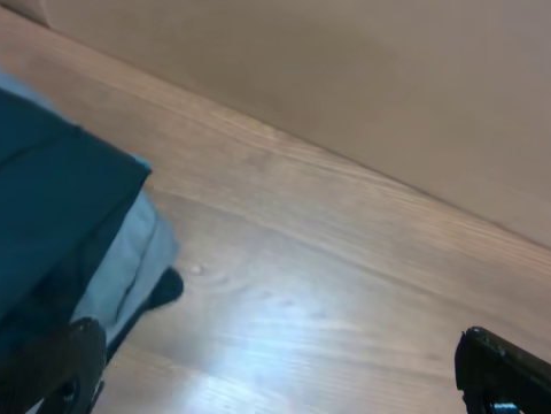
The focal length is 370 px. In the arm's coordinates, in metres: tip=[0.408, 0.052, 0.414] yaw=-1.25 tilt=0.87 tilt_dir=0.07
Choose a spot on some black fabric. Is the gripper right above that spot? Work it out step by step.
Black fabric: pixel (28, 188)
Going straight down, the gripper lands at: (187, 350)
Offset right in the picture ≈ -0.166 m
Offset up in the picture ≈ 0.136 m
Picture right, in the arm's axes = (cos(yaw), sin(yaw)) = (cos(-1.25), sin(-1.25)) = (0.315, -0.949)
Picture up, in the arm's axes = (-sin(yaw), cos(yaw)) = (0.949, 0.315)
Move = offset right × picture right + offset up × picture up = -0.166 × (0.315, -0.949) + 0.136 × (0.949, 0.315) = (0.077, 0.200) m
Target = tip + move = (0.408, 0.052) + (0.077, 0.200) = (0.485, 0.252) m
Length of the move = √(0.077² + 0.200²) = 0.214 m
Lined up (within 0.02 m)? 0.214 ≥ 0.02, so no
